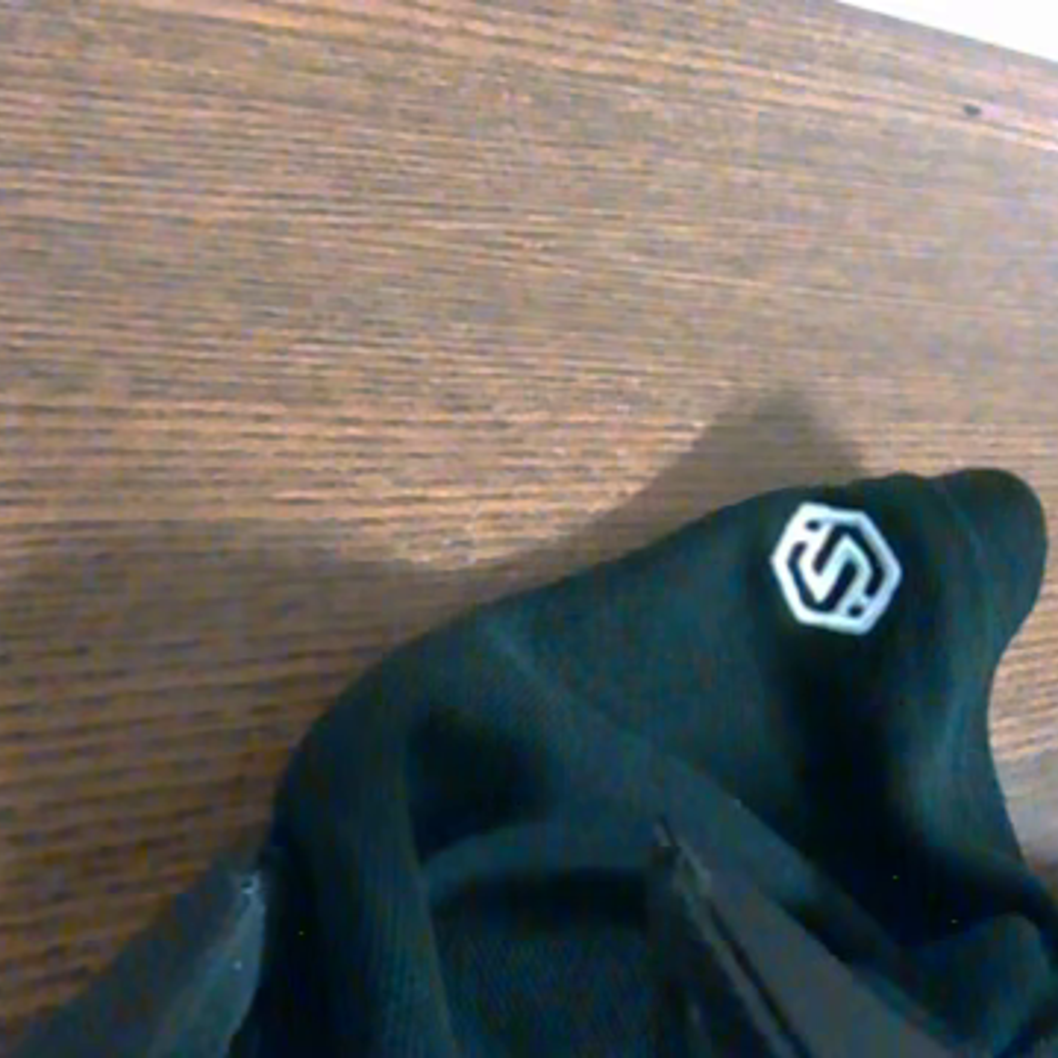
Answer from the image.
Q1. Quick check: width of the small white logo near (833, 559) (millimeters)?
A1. Somewhere near 18 millimeters.

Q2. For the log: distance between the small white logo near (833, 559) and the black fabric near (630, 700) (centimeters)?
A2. Roughly 4 centimeters.

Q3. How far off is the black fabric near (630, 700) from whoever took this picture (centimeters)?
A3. About 12 centimeters from the camera.

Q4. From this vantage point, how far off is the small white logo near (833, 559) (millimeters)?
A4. About 133 millimeters.

